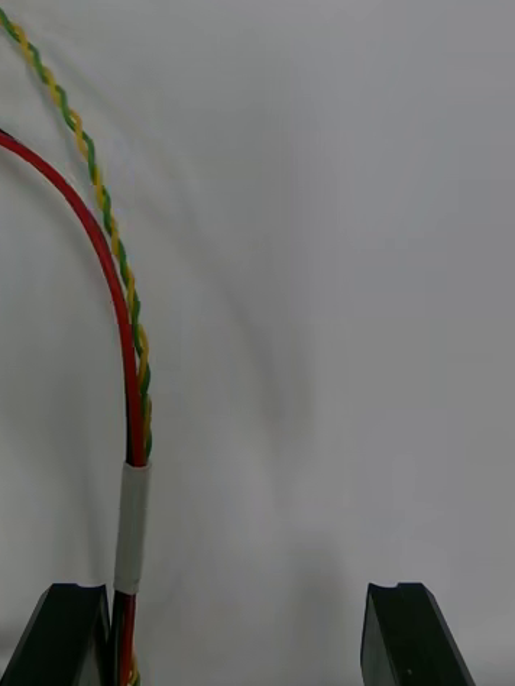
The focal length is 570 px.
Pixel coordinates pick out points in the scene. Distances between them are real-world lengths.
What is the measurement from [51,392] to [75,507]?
2.9 cm

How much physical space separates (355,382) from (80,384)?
60mm

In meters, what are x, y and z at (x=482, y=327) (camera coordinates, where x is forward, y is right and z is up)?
(0.128, 0.050, 0.003)

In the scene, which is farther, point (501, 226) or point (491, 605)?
point (491, 605)

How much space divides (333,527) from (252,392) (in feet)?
0.13

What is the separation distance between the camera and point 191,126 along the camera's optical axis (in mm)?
110

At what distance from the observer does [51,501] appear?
13.1 cm

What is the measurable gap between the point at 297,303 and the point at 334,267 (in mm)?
11

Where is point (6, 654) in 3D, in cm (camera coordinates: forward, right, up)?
(14.2, -6.3, -7.8)

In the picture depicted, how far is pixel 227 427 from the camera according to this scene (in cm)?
12.9

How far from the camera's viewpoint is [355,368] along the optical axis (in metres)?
0.13

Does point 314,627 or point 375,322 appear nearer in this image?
point 375,322

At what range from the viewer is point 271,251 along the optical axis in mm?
118

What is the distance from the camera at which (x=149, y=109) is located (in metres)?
0.11

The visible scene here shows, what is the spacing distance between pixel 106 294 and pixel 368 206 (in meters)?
0.06

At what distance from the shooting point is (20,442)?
126 mm

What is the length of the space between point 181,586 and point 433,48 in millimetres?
132

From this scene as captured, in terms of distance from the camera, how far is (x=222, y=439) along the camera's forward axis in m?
0.13

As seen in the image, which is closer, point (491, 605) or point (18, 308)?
point (18, 308)

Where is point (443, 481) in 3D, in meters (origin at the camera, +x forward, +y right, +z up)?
(0.138, 0.044, -0.033)

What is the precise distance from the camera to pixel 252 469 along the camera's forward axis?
0.435 feet
